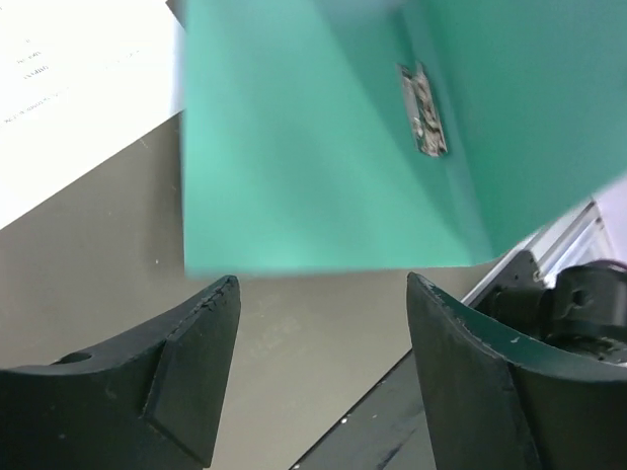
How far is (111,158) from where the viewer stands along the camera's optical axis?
267 millimetres

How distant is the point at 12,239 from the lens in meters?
0.23

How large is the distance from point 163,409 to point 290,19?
13.19 inches

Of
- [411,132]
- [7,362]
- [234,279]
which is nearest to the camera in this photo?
[234,279]

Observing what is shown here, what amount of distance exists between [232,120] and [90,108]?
93 mm

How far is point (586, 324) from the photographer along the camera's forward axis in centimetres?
33.2

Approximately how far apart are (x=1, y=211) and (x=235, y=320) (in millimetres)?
185

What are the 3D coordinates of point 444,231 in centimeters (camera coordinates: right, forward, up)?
(11.0, 33.3, 0.3)

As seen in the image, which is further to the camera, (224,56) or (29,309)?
(224,56)

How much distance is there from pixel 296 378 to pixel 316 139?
0.629 feet

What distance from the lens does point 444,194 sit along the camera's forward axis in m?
0.34

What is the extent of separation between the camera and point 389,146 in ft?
1.10

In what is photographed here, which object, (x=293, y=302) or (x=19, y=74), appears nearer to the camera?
(x=19, y=74)

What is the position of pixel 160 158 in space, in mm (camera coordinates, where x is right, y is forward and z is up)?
(-109, 283, 55)

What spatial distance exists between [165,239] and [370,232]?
15.0 cm

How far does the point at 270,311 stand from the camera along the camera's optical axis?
12.41 inches

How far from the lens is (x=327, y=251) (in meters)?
0.28

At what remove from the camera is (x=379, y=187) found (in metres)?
0.32

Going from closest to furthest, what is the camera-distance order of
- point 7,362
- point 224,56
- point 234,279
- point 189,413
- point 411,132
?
point 189,413, point 234,279, point 7,362, point 224,56, point 411,132

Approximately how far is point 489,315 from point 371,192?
227mm

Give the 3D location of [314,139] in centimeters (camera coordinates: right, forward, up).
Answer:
(0.1, 30.8, 7.4)

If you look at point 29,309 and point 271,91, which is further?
point 271,91

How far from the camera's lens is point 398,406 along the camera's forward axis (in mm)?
370
